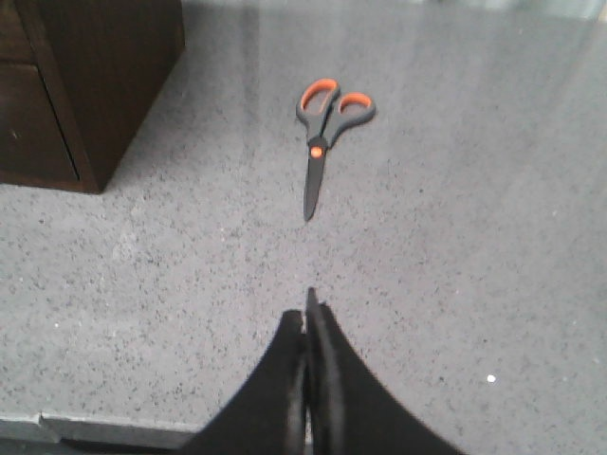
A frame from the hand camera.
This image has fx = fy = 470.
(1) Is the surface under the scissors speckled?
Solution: Yes, it is speckled.
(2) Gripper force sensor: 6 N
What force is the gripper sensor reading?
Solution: The gripper force sensor reads 6 N.
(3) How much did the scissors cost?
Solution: I can't tell the price of the scissors from the photo.
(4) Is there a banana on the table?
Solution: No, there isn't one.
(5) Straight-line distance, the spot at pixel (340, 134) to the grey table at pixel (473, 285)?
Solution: 19.3 centimeters
